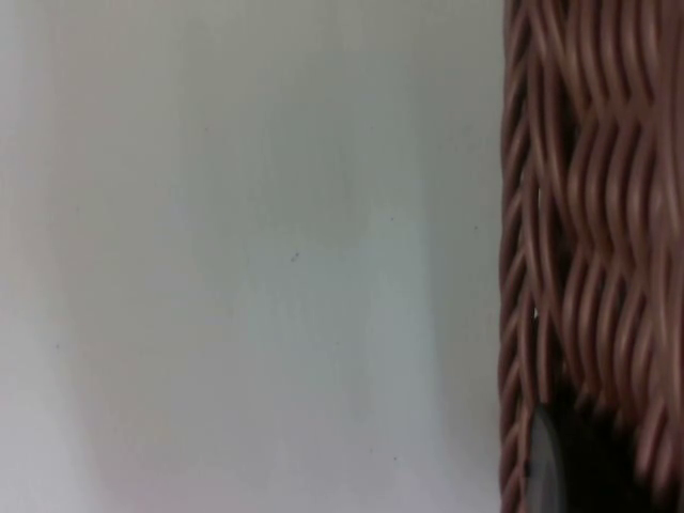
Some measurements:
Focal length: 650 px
point (255, 182) distance to camera: 22.3 centimeters.
distance the woven basket wall at (599, 214) to point (255, 182): 11.3 centimeters.
the woven basket wall at (599, 214) camera depth: 16.0 centimeters.
line length point (562, 148) to point (59, 433): 17.0 centimeters.
